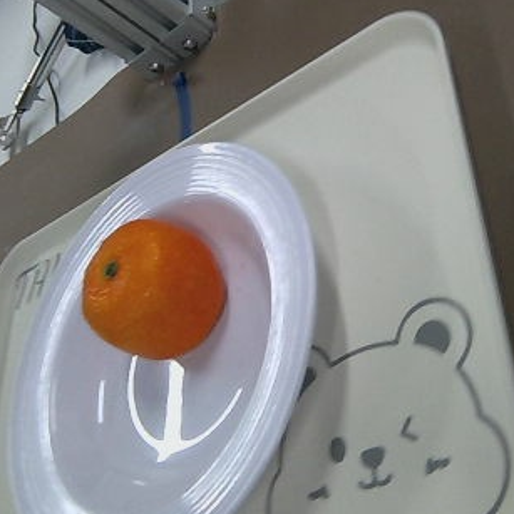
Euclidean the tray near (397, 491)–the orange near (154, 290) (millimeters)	150
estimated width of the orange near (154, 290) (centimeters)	7
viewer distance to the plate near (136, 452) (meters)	0.41
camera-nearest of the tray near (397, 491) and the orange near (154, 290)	tray
